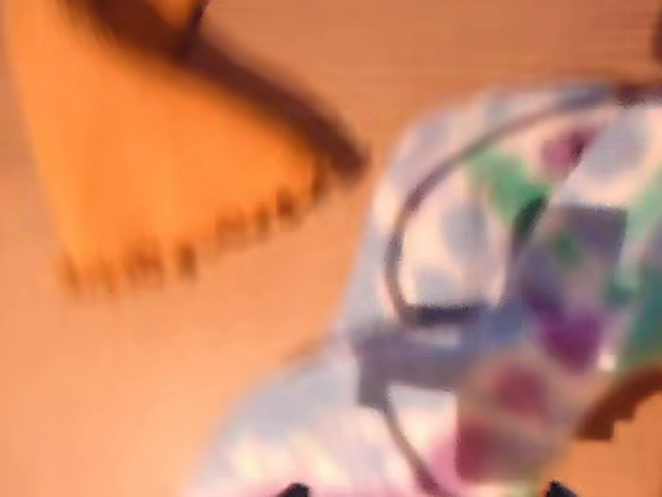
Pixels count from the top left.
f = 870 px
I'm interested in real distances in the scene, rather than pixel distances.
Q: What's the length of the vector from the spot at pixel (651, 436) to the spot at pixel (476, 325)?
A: About 6.4 centimeters
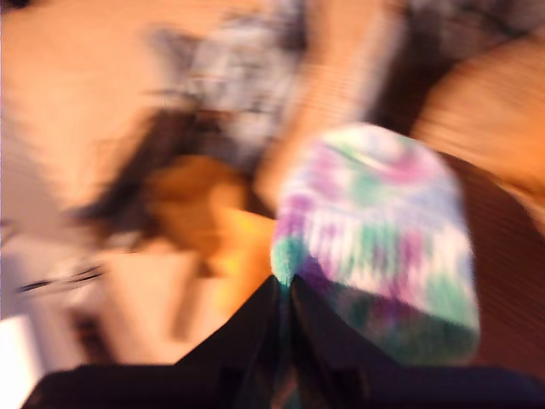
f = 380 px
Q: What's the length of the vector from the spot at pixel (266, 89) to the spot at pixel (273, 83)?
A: About 0.8 centimeters
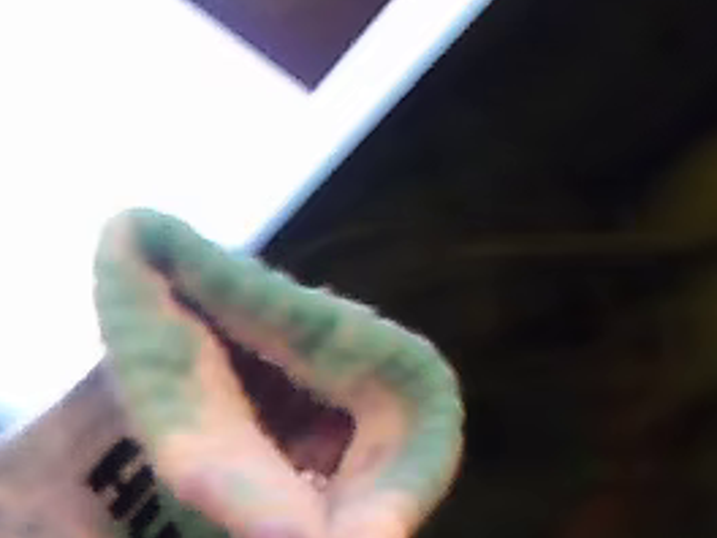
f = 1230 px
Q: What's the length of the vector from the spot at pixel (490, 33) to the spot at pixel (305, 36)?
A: About 4.7 centimeters
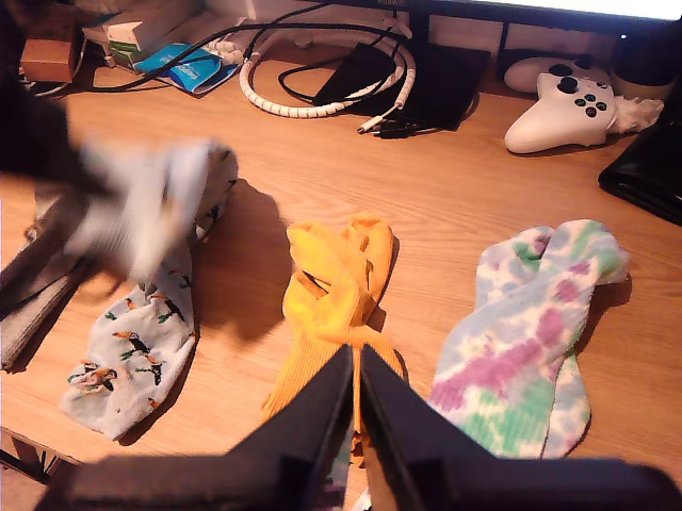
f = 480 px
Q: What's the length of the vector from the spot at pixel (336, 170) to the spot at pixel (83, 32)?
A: About 45.9 centimeters
